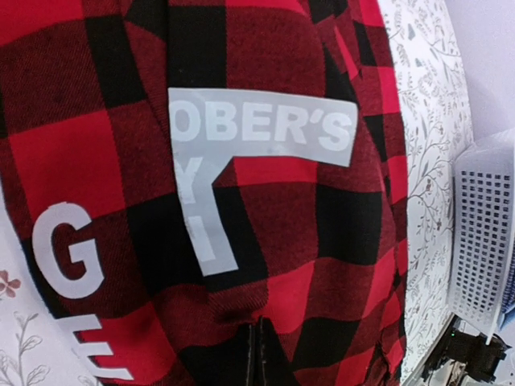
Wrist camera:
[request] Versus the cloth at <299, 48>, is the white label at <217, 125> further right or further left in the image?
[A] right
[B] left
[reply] [B] left
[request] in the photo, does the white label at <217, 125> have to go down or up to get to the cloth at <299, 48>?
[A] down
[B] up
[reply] [B] up
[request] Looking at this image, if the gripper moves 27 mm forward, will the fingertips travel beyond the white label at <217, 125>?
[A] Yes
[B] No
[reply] [B] No
